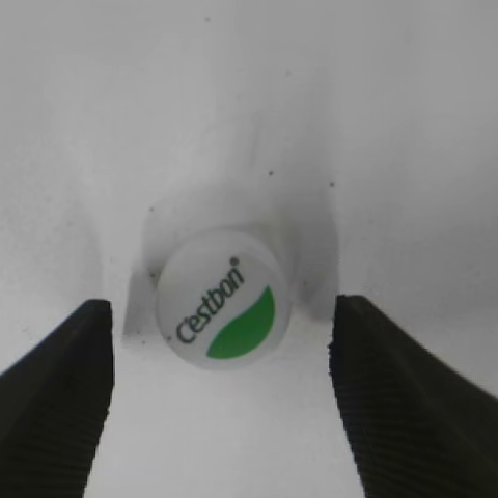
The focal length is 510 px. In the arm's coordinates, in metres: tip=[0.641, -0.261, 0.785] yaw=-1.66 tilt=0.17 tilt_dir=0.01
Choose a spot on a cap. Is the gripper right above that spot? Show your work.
Cap: pixel (222, 307)
Spot straight below the gripper: (226, 336)
Error right in the picture ≈ 0.000 m
Error up in the picture ≈ 0.013 m
Picture right, in the arm's axes = (cos(yaw), sin(yaw)) = (cos(-1.66), sin(-1.66)) = (-0.089, -0.996)
Picture up, in the arm's axes = (-sin(yaw), cos(yaw)) = (0.996, -0.089)
Move = error right × picture right + error up × picture up = 0.000 × (-0.089, -0.996) + 0.013 × (0.996, -0.089) = (0.013, -0.001) m
Target = tip + move = (0.641, -0.261) + (0.013, -0.001) = (0.654, -0.262) m
Distance to move = √(0.013² + (-0.001)²) = 0.013 m
Lined up (within 0.02 m)? 0.013 < 0.02, so yes
